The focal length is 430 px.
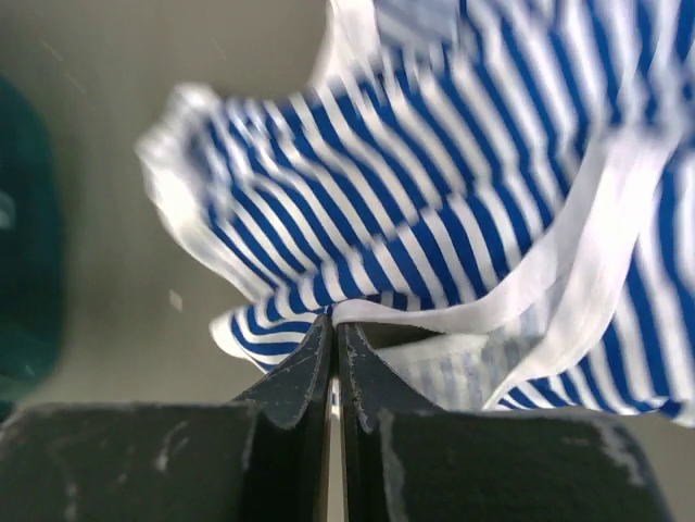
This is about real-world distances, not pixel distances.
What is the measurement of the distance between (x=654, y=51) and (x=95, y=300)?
28.2 cm

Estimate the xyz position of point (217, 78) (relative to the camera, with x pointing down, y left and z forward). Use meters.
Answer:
(-0.088, 0.061, 0.200)

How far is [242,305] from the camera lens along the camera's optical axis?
0.711 ft

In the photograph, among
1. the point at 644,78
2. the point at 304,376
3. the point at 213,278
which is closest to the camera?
the point at 304,376

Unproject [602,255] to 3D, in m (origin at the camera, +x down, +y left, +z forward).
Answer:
(-0.003, -0.077, 0.128)

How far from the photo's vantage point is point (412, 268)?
15.4cm

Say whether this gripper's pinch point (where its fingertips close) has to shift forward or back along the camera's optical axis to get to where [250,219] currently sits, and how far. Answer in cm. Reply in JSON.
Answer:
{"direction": "forward", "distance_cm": 3.3}

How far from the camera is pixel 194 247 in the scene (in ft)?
0.63

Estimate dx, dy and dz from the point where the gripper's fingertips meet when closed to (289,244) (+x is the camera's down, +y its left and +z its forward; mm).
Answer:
(-29, 21, 30)

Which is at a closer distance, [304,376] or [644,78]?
[304,376]

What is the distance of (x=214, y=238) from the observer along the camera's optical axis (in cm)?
18.8

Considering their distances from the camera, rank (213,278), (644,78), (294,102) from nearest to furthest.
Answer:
1. (644,78)
2. (294,102)
3. (213,278)

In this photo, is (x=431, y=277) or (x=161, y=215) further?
(x=161, y=215)

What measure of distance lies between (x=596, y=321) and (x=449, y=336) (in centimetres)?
4.8

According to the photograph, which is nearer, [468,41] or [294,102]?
[468,41]

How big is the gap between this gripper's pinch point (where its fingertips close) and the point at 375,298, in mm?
19

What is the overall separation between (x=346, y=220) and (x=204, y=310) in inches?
3.99

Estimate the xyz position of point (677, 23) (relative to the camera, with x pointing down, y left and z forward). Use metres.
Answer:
(-0.072, -0.099, 0.127)

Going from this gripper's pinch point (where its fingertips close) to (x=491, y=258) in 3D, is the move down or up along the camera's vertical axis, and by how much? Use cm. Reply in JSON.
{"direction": "up", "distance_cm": 2.2}

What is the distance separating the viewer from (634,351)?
134mm

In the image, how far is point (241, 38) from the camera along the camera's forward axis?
193 mm

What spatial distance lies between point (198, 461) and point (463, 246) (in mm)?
130

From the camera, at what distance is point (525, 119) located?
5.48 inches

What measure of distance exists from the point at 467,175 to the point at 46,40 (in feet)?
0.78

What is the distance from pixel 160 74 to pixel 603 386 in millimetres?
234

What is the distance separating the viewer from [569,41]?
5.20 inches

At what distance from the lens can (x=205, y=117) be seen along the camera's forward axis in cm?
19.4
